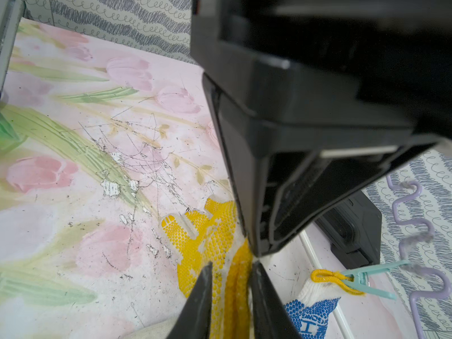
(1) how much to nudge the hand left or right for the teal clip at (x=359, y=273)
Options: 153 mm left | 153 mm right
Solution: 153 mm right
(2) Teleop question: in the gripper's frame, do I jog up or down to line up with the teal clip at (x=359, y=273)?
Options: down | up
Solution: down
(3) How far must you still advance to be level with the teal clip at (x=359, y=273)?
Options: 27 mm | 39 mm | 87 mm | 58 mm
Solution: 87 mm
